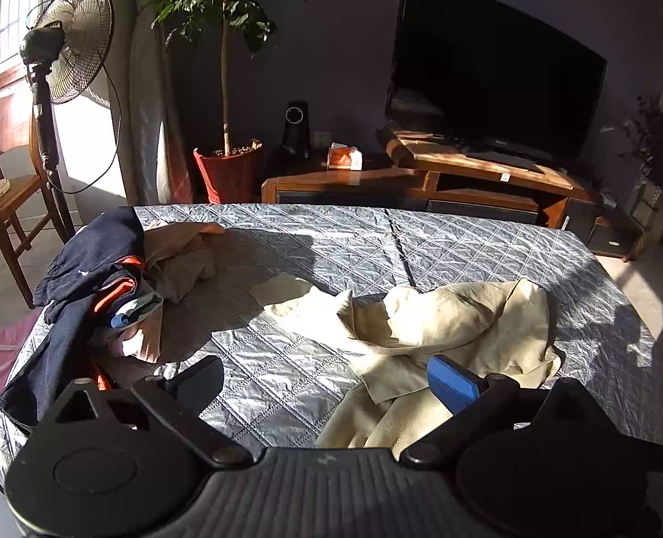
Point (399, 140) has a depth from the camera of 1233 mm.
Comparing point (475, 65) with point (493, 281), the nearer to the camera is point (493, 281).
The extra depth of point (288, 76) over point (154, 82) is 213 mm.
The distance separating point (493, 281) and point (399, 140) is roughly 849 mm.
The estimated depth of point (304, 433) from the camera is 332 mm.
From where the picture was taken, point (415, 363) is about 397 mm away.
